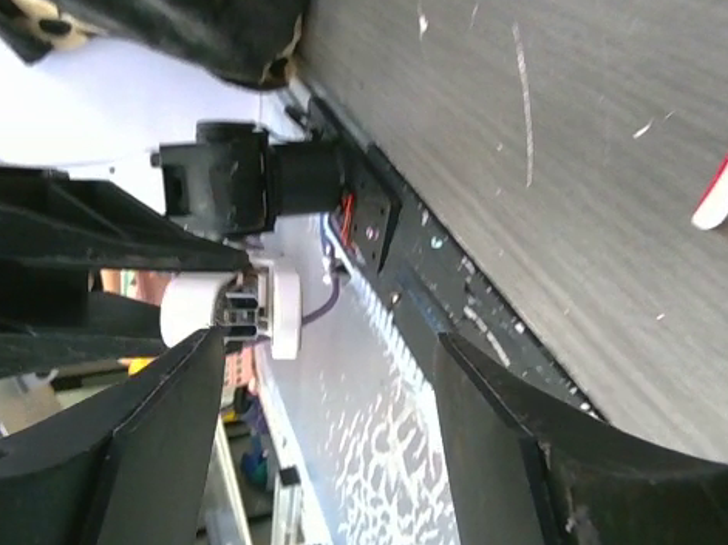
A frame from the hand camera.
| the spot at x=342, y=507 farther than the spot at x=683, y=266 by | 415 millimetres. |
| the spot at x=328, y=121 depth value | 535 millimetres. |
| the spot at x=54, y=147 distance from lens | 711 millimetres. |
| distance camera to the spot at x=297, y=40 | 604 millimetres. |
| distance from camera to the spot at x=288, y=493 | 804 millimetres. |
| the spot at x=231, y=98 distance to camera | 772 millimetres. |
